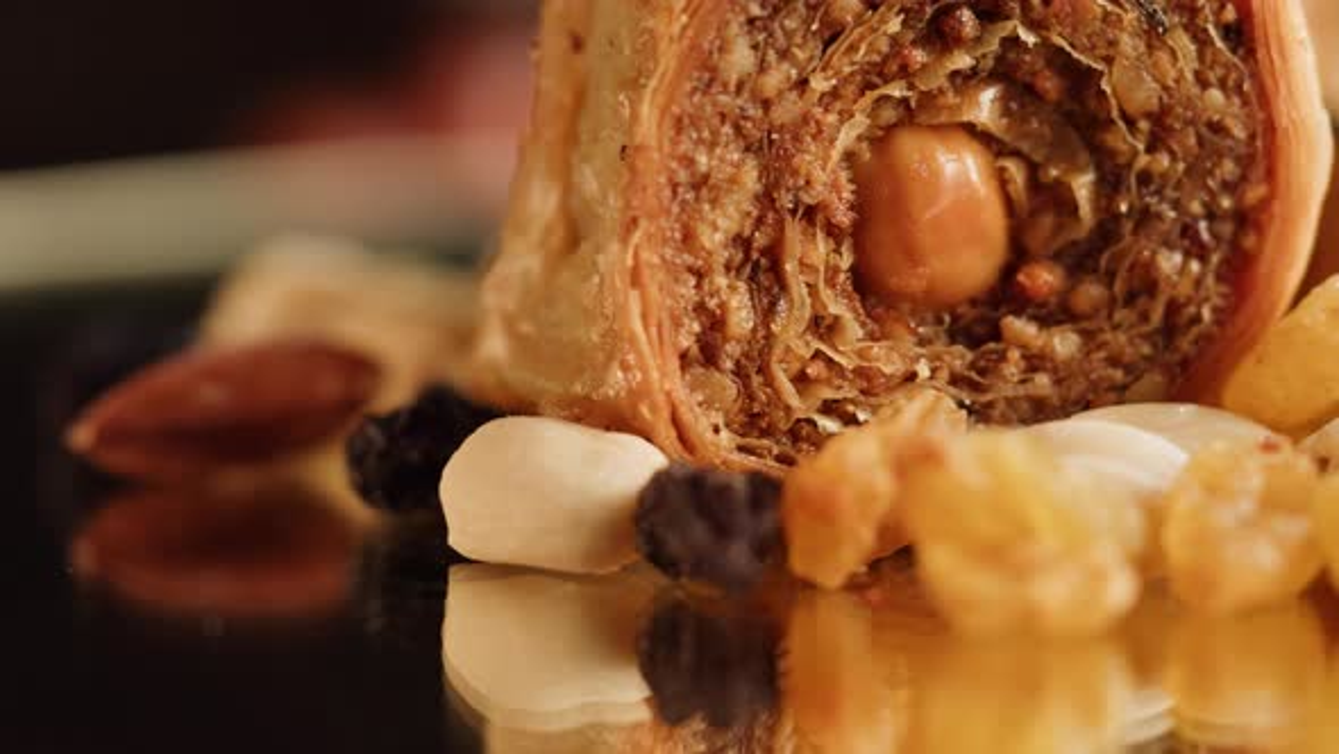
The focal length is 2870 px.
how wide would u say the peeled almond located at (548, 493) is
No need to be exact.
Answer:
Roughly 9 mm.
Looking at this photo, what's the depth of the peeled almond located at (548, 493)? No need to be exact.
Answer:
Roughly 169 mm.
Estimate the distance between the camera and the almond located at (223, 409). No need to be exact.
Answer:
Roughly 204 mm.
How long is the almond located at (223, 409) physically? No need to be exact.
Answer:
Roughly 23 mm.
